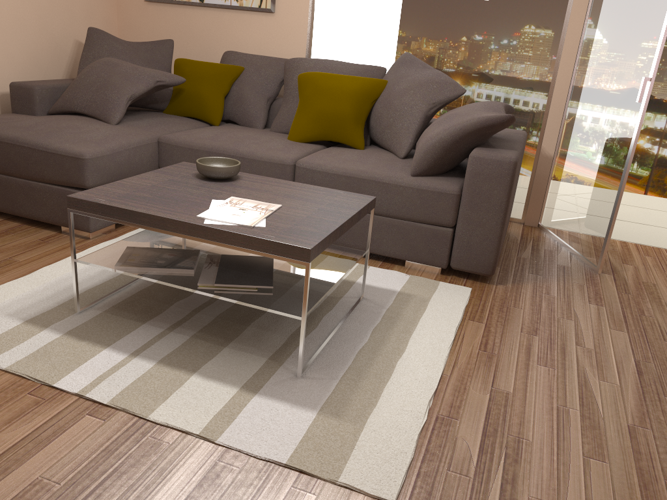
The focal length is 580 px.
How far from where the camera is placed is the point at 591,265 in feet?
12.4

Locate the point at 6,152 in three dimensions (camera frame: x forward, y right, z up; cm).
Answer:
(346, -196, 59)

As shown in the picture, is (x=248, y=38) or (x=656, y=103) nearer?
(x=248, y=38)

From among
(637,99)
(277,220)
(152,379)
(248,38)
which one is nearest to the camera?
(152,379)

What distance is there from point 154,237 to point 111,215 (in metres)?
0.49

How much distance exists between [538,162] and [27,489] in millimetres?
3945

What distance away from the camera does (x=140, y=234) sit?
288 centimetres

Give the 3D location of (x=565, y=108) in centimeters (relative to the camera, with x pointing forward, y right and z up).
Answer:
(426, 171, 104)

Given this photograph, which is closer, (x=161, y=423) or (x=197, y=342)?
(x=161, y=423)

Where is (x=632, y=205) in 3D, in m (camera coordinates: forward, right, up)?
(5.55, 2.87, 0.43)

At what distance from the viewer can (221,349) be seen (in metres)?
2.44

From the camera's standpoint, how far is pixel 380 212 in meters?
3.44

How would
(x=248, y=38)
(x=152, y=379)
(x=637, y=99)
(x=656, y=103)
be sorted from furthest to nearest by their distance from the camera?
(x=656, y=103), (x=248, y=38), (x=637, y=99), (x=152, y=379)

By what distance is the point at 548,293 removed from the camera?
3.35m

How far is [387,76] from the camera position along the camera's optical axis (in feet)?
13.5

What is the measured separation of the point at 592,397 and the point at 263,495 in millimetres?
1433

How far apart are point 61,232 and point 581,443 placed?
307 cm

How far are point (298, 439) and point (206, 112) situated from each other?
309 cm

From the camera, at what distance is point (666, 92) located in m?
7.40

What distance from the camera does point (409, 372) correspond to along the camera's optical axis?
7.88ft

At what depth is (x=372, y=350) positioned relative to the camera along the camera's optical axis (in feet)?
8.36

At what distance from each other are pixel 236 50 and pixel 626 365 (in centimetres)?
393

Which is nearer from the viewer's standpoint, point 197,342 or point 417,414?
point 417,414
